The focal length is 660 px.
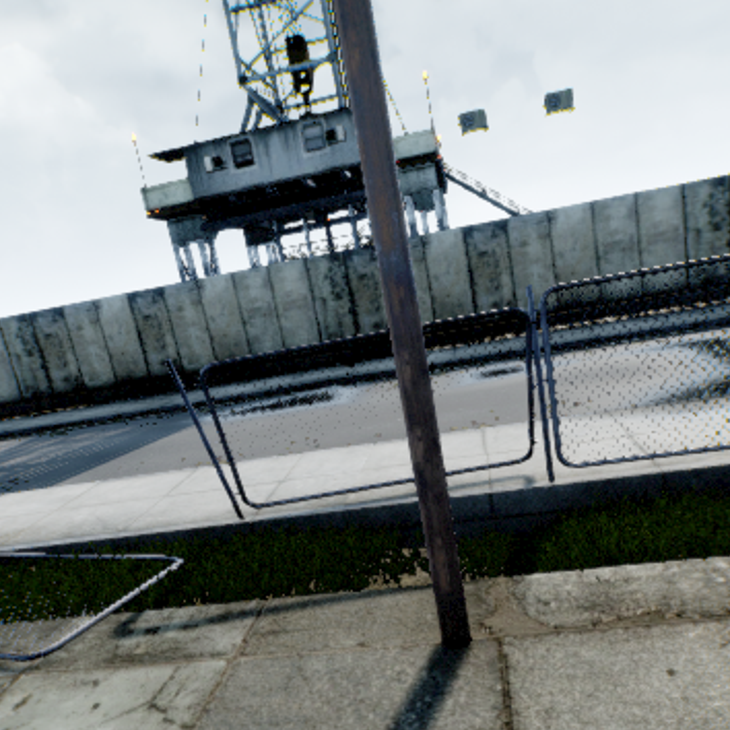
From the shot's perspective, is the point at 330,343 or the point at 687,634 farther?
the point at 330,343

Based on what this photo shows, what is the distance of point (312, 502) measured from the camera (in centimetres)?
826

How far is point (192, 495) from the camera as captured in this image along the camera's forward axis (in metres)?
9.51

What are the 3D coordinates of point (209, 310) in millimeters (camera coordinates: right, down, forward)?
(-5073, -1645, 21769)

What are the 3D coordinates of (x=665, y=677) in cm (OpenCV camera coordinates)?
(182, 190, 381)

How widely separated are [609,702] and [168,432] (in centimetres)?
1399

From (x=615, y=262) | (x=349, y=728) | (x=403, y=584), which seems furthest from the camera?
(x=615, y=262)

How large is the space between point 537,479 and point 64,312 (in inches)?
765

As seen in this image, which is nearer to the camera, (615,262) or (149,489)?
(149,489)

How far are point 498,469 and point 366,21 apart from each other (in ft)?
18.4

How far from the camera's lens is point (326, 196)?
25476 mm

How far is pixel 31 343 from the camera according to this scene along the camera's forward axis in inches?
900

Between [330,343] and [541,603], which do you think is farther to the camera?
[330,343]

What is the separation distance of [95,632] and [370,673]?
2.84m

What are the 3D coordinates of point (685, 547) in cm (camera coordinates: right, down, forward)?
(272, 157, 547)

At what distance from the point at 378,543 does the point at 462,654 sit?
2.48 m

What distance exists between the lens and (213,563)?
270 inches

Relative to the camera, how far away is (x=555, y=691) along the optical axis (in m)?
3.84

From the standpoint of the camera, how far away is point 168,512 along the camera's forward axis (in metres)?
8.92

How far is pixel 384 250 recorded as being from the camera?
413 cm

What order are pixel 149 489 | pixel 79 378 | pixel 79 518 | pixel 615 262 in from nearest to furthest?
pixel 79 518
pixel 149 489
pixel 615 262
pixel 79 378

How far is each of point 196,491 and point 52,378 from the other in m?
15.7

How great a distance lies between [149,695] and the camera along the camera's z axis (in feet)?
14.9
